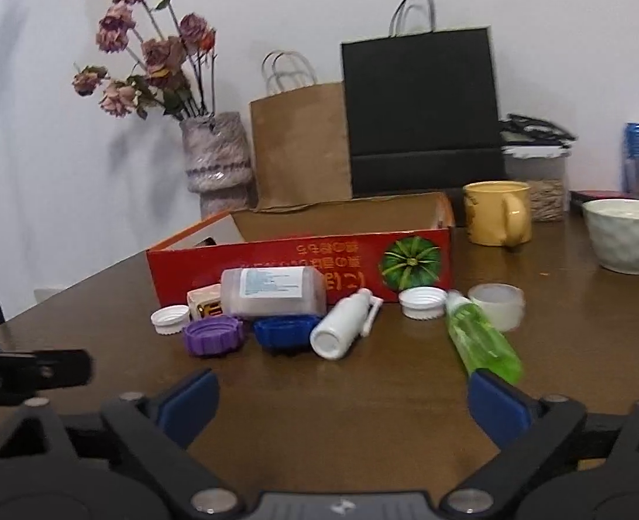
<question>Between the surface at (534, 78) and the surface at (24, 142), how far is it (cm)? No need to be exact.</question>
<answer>Around 142 cm.</answer>
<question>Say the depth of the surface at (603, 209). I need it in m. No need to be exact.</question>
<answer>Around 0.44 m.</answer>
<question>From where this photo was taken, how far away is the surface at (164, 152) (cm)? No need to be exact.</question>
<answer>Around 97 cm.</answer>
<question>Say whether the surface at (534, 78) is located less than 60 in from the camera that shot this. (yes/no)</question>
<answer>Yes.</answer>
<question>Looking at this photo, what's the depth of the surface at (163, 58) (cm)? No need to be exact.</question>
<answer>Around 67 cm.</answer>
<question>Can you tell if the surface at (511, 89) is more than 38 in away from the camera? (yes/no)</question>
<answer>No.</answer>
